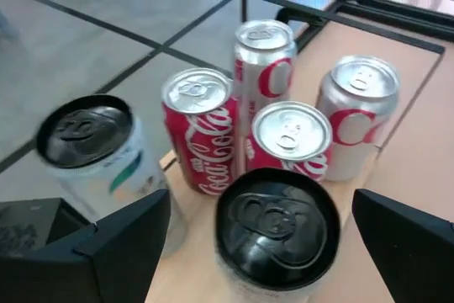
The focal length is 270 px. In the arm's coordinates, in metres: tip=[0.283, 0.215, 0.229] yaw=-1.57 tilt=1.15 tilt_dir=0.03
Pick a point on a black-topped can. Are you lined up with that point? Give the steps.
Black-topped can: at (276, 220)
Spot straight below the gripper: (261, 220)
Offset right in the image ≈ 0.007 m
Offset up in the image ≈ 0.000 m
Image right, in the arm's axes = (cos(yaw), sin(yaw)) = (cos(-1.57), sin(-1.57)) = (0.001, -1.000)
Image up, in the arm's axes = (-sin(yaw), cos(yaw)) = (1.000, 0.001)
Move = offset right × image right + offset up × image up = 0.007 × (0.001, -1.000) + 0.000 × (1.000, 0.001) = (0.000, -0.007) m
New position = tip + move = (0.283, 0.215) + (0.000, -0.007) = (0.283, 0.208) m
Distance to move = √(0.000² + (-0.007)²) = 0.007 m
Lined up (within 0.02 m)? 0.007 < 0.02, so yes
